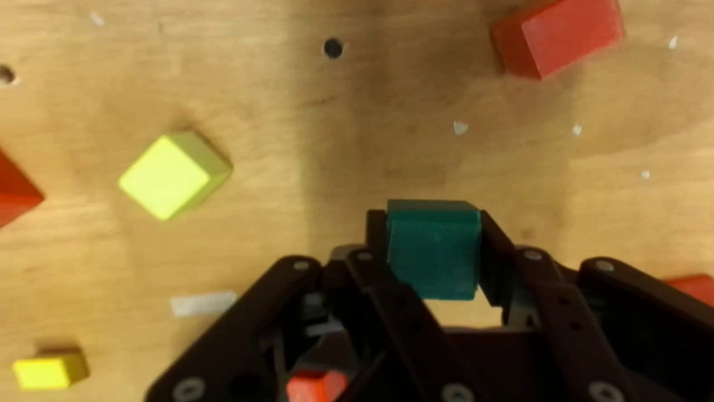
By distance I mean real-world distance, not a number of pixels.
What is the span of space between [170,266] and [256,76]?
0.122 meters

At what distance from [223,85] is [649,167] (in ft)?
0.758

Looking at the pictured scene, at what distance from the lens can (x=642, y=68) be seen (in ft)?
0.676

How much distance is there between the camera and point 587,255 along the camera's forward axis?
0.807ft

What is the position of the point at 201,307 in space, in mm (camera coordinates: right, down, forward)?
(-97, 64, 251)

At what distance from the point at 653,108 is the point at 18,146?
1.081ft

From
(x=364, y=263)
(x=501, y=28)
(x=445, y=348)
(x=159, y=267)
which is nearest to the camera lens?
(x=445, y=348)

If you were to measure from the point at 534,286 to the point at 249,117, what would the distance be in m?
0.159

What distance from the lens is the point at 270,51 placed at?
0.648 feet

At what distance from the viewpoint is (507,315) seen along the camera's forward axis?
132 mm

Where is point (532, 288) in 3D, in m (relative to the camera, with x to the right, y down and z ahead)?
(0.044, 0.021, 0.103)

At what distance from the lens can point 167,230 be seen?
0.231 m

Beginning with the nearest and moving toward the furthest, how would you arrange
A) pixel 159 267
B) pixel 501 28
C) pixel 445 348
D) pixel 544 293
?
pixel 445 348 < pixel 544 293 < pixel 501 28 < pixel 159 267

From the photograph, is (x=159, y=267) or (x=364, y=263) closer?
(x=364, y=263)

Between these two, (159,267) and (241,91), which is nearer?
(241,91)

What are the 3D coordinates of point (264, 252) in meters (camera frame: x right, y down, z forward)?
(-0.055, 0.028, 0.238)

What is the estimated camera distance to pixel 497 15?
7.67 inches

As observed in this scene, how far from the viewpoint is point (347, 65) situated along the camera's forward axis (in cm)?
20.1

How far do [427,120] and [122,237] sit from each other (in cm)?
18.1

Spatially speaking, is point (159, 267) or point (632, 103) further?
point (159, 267)

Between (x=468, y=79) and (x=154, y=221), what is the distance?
186 mm

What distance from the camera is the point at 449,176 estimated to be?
0.736ft

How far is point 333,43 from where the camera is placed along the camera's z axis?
19.7 centimetres
